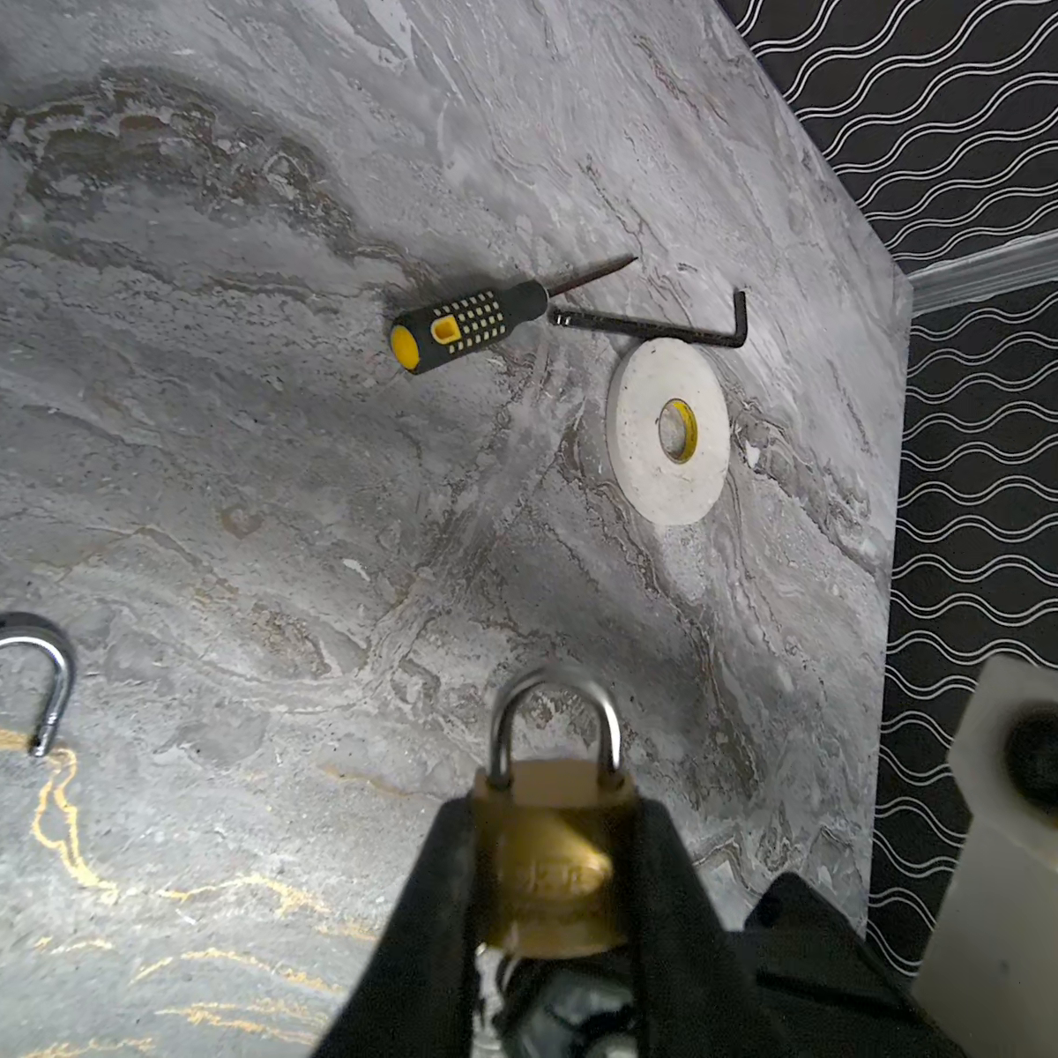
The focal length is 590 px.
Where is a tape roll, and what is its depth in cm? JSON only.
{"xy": [664, 383], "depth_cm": 39.1}
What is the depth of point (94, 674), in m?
0.203
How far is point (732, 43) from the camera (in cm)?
48.0
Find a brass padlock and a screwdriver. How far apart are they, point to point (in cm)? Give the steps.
Brass padlock: at (552, 809), depth ≈ 8.4 cm
Screwdriver: at (441, 332), depth ≈ 26.3 cm
Offset across the image ≈ 12.1 cm
Depth offset = 26.3 - 8.4 = 17.9 cm
Distance = sqrt(offset across the image^2 + depth offset^2) = sqrt(12.1^2 + 17.9^2) = 21.6 cm
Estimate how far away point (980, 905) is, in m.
0.131
